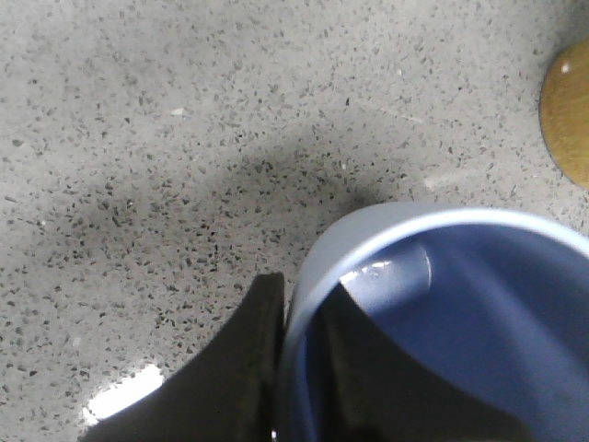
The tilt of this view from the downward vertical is 11°.
